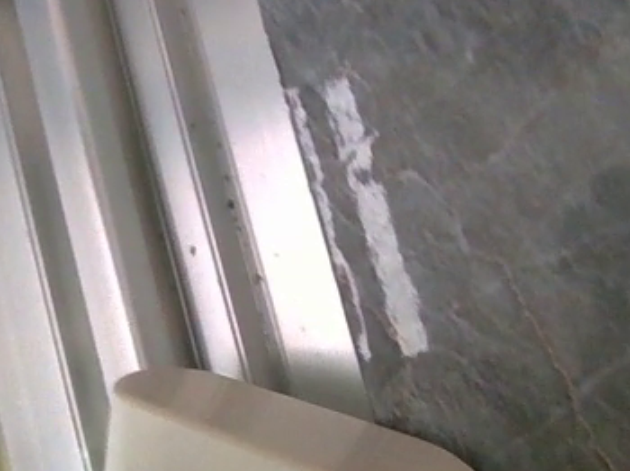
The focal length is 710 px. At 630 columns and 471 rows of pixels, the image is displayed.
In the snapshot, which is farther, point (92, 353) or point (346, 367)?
point (92, 353)

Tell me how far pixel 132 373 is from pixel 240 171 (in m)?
0.038

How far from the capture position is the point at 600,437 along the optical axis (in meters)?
0.095

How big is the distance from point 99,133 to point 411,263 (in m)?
0.066

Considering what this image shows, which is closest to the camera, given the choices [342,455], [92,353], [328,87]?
[342,455]

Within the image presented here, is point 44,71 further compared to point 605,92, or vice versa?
point 44,71

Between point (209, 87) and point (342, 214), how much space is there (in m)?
0.034

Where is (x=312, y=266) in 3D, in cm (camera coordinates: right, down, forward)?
(0.0, 0.5, 11.3)

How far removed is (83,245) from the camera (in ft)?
0.437

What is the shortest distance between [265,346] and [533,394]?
43 millimetres

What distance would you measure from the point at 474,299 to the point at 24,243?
9.0 cm

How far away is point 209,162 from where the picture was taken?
12.2 centimetres

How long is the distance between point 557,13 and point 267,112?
4.7 cm

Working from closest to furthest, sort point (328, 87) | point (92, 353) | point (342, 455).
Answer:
point (342, 455) → point (328, 87) → point (92, 353)

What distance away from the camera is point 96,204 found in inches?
5.21

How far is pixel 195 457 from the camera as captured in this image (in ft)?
0.326

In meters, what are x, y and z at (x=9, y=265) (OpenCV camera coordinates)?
(-0.062, 0.006, 0.142)

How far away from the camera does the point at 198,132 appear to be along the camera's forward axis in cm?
12.3

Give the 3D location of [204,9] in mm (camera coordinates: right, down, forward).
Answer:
(-19, -39, 123)

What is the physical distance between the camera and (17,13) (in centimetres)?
14.2

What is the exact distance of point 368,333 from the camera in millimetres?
109

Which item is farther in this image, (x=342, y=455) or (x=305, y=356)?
(x=305, y=356)

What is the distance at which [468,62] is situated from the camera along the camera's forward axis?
10.3 centimetres
